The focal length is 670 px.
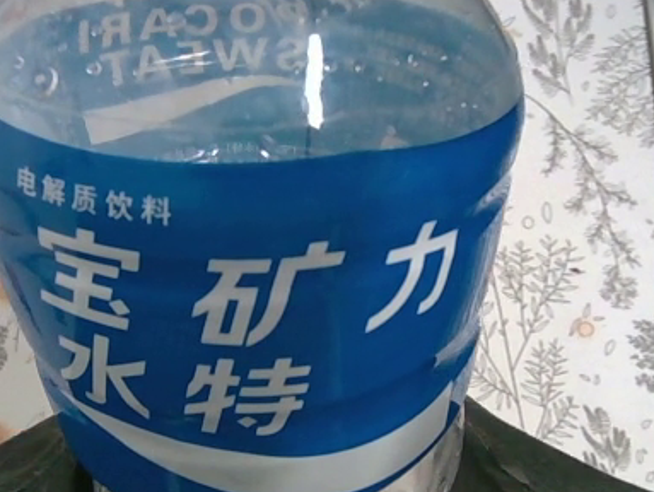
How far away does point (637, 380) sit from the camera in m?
0.339

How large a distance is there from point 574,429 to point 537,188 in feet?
0.418

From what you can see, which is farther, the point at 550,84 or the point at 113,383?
the point at 550,84

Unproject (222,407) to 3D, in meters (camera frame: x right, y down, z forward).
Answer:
(-0.010, 0.015, 0.062)

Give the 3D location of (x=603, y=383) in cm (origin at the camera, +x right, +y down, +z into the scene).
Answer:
(13.8, 6.9, 34.0)

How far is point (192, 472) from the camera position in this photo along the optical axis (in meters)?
0.066

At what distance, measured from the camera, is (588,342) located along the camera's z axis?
34.7cm

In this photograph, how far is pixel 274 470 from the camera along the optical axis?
0.065 meters

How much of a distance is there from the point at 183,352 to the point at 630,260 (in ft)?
1.117

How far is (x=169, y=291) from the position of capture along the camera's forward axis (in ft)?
0.187

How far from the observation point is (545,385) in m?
0.343

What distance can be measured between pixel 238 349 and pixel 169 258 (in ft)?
0.034

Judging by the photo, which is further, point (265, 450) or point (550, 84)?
point (550, 84)

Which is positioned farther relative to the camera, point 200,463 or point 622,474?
point 622,474

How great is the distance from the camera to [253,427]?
6.3cm

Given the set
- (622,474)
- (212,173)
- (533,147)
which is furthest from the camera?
(533,147)

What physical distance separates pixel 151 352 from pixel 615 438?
12.84 inches

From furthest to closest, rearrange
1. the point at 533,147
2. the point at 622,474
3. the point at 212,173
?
the point at 533,147, the point at 622,474, the point at 212,173

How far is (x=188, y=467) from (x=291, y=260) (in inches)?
0.99

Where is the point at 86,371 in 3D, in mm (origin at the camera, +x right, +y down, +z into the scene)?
(-24, 12, 64)

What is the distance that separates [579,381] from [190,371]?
0.319 m

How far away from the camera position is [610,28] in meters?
0.391

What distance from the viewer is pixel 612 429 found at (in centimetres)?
33.4
